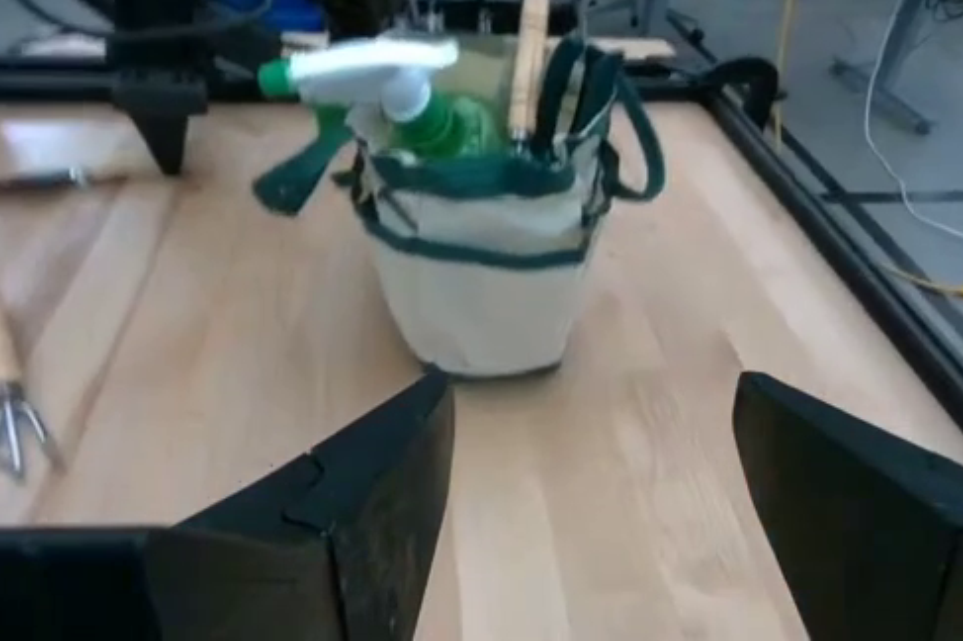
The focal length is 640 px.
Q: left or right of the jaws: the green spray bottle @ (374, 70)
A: Left
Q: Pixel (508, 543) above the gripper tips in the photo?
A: No
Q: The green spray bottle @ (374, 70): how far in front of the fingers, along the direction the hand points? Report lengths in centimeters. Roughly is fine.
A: 23 cm
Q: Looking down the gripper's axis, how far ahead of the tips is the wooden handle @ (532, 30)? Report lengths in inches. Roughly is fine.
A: 13 in
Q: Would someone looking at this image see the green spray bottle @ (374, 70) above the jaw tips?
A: Yes
